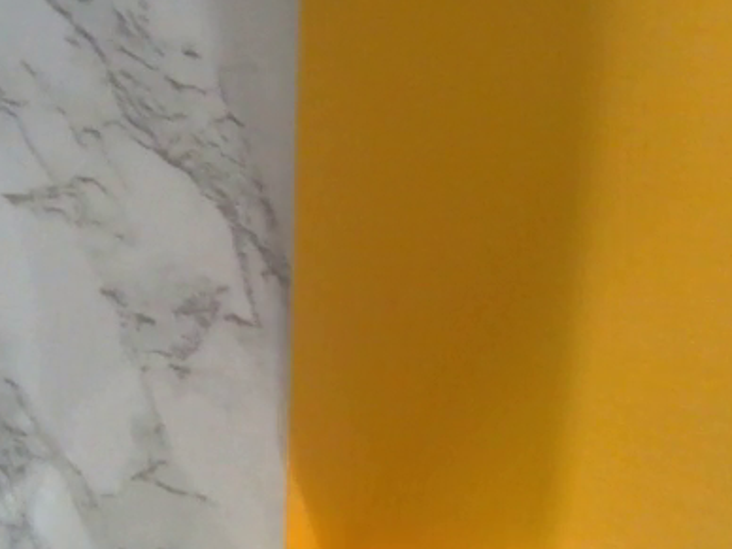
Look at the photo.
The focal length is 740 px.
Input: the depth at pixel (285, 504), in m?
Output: 0.100
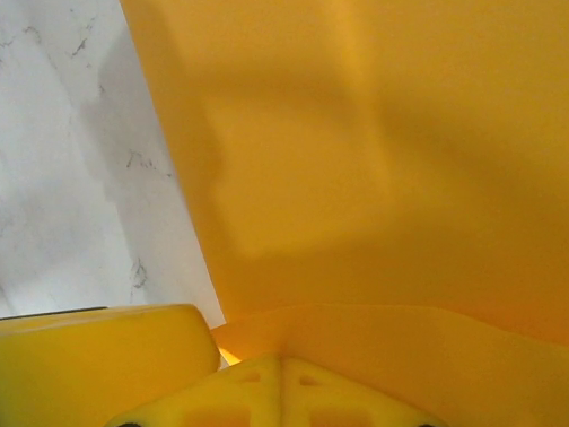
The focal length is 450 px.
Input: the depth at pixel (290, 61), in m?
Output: 0.073
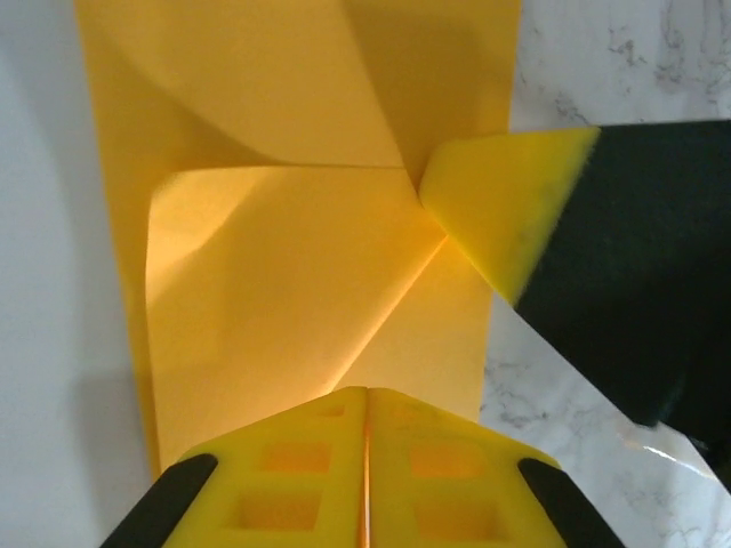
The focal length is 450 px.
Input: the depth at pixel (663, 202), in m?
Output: 0.072
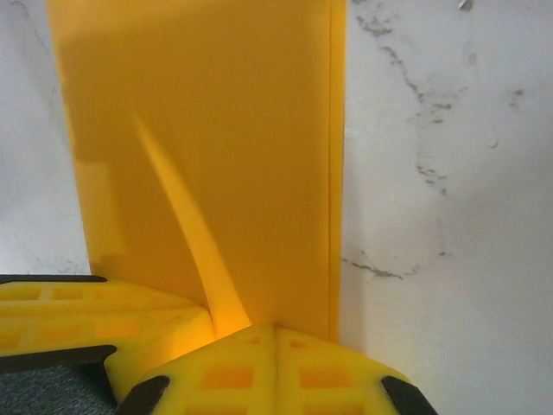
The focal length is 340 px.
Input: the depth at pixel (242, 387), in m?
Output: 0.060
